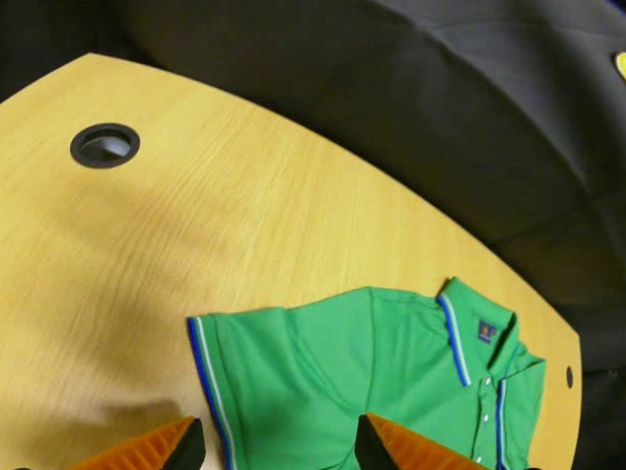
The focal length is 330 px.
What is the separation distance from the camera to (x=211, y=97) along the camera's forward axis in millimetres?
298

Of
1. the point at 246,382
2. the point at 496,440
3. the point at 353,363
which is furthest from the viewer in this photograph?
the point at 496,440

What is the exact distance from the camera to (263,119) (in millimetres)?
320

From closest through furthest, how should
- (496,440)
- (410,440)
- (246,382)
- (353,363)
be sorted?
(410,440) < (246,382) < (353,363) < (496,440)

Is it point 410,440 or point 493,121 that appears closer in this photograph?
point 410,440

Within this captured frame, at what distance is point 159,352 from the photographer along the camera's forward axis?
150 millimetres

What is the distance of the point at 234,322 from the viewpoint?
0.183 meters

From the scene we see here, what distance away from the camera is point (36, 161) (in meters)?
0.164

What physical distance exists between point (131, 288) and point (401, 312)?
8.24 inches

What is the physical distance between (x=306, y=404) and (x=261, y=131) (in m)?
0.272

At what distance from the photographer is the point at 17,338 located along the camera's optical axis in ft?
0.354

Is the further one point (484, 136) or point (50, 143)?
point (484, 136)

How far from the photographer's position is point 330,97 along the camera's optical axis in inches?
12.16

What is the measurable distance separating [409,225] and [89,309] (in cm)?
30.9

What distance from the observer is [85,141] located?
196 mm

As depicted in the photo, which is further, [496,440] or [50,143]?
[496,440]

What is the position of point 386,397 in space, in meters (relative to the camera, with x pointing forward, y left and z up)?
(0.208, -0.057, -0.133)

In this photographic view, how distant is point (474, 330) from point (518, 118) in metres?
0.262

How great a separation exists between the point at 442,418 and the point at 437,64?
36.3 centimetres

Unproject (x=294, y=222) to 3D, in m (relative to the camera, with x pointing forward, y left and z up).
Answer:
(0.257, 0.014, 0.011)

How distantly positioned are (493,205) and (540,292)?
0.276 m

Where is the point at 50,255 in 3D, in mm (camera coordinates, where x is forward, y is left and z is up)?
(143, 151, -5)

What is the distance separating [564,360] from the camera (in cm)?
45.7
